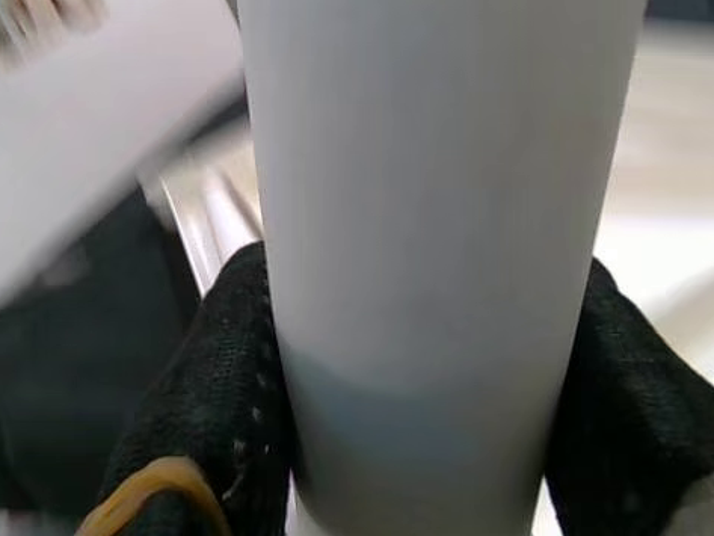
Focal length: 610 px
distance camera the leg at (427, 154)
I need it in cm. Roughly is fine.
5 cm
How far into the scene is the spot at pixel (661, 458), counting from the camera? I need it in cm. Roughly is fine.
6 cm
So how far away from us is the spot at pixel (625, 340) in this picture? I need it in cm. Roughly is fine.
7 cm
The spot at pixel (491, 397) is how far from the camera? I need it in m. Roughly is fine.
0.06 m
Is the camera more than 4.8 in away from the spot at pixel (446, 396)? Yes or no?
no
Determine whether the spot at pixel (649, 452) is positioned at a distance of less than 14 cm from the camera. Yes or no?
yes
